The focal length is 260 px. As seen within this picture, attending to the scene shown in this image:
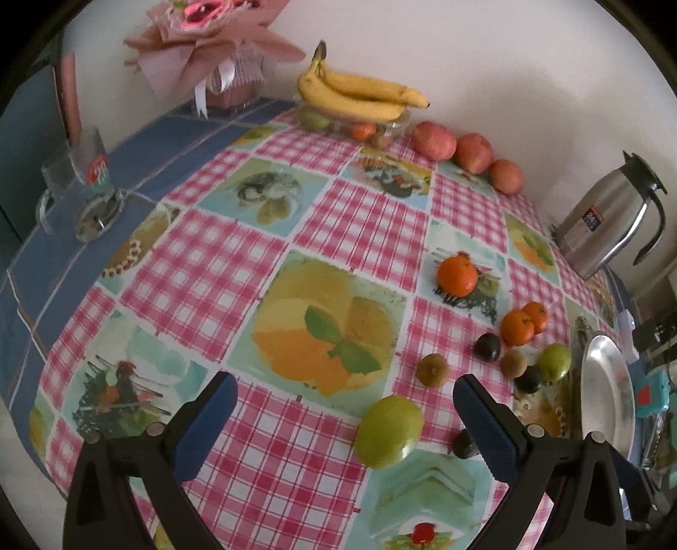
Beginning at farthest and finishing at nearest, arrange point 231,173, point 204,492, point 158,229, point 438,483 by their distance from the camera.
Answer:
point 231,173 → point 158,229 → point 438,483 → point 204,492

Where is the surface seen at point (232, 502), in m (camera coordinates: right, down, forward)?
(-0.073, 0.134, 0.119)

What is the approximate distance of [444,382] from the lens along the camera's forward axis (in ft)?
0.58

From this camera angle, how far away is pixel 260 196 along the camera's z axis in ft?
0.85

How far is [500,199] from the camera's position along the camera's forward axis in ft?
1.24

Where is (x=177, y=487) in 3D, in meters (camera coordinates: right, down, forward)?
(-0.040, 0.046, 0.041)

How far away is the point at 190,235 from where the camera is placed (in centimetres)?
21.7

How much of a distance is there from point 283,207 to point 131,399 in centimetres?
23.0

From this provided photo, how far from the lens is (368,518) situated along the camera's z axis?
13.0 centimetres

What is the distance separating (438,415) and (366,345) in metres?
0.08

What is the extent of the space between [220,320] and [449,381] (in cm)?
19.1

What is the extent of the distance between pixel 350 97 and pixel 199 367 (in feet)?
1.43

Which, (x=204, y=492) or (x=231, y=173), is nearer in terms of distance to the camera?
(x=204, y=492)

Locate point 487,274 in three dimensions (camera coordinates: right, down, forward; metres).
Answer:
(0.169, -0.027, 0.270)

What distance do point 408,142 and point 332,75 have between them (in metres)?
0.19

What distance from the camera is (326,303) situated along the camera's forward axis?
0.691ft

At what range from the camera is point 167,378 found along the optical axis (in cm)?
15.2

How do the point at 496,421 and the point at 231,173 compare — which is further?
the point at 231,173

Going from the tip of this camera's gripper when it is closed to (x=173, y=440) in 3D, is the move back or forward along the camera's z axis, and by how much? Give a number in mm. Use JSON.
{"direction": "back", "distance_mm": 74}

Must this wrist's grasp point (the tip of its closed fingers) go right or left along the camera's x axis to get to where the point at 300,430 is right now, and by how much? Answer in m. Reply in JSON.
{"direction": "left", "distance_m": 0.029}

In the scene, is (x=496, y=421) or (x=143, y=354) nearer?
(x=496, y=421)

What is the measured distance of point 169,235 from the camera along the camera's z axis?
21.2cm

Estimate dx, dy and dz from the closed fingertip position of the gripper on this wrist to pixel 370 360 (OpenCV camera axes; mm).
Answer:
(21, 13, 63)

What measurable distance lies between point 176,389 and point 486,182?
1.782ft

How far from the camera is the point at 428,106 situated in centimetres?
33.9

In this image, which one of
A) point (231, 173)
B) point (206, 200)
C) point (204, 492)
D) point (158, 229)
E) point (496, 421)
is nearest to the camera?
point (496, 421)

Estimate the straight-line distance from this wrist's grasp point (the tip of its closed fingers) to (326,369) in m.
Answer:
0.06
